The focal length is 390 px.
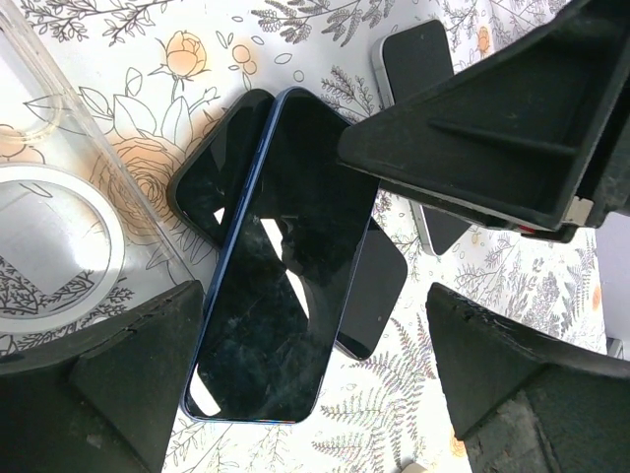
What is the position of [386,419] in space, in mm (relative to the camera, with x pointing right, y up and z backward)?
(46, -118, -253)

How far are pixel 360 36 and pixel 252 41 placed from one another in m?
0.074

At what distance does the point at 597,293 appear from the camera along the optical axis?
1.784 ft

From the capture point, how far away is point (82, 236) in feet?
0.442

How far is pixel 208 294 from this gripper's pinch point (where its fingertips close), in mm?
41

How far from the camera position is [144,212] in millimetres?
148

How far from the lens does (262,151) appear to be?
0.523ft

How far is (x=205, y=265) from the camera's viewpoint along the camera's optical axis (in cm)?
16.5

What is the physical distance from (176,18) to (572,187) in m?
0.156

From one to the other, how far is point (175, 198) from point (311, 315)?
0.080 meters

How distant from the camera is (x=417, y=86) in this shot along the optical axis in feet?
0.771

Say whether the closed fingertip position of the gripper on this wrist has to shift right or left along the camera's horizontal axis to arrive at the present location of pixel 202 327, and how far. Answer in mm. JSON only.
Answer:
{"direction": "left", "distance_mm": 42}

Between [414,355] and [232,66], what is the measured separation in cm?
21.4

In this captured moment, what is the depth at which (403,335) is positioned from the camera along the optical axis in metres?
0.259

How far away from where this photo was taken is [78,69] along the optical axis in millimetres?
131

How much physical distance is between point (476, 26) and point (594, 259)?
1.301 feet

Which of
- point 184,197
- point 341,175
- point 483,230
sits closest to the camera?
point 184,197

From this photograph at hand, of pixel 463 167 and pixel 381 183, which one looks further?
pixel 381 183

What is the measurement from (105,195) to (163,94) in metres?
0.046

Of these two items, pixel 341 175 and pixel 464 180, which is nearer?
pixel 464 180

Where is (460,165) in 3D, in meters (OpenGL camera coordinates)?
(0.051, 0.027, -0.136)

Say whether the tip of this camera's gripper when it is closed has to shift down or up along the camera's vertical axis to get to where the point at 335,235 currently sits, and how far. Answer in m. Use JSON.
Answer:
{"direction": "up", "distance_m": 0.022}

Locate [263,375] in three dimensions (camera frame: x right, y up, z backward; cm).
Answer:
(-2.3, -5.9, -16.6)

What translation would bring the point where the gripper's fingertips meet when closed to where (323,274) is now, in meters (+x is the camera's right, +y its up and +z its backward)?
(0.005, 0.003, -0.033)

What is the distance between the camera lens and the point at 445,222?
0.882 ft

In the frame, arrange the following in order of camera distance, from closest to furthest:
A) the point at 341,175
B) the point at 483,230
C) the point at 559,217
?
the point at 559,217, the point at 341,175, the point at 483,230

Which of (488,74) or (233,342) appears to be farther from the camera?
(233,342)
